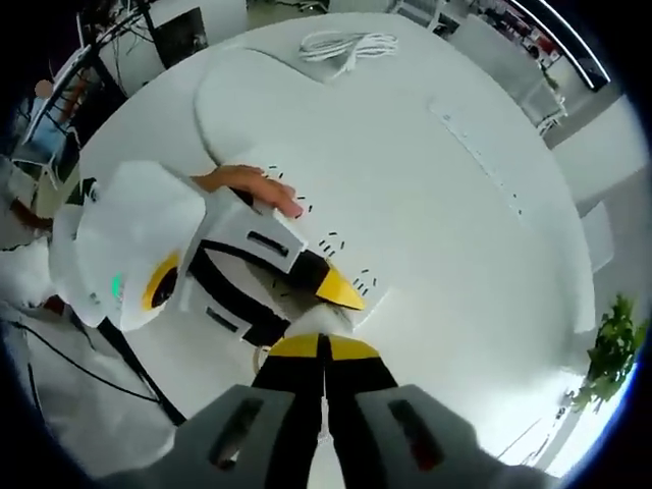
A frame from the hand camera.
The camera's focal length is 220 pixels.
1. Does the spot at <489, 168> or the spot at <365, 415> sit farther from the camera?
The spot at <489, 168> is the more distant one.
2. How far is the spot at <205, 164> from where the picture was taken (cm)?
I'd estimate 21.9 cm.
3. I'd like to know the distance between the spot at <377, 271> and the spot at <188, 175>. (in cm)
24.2 cm
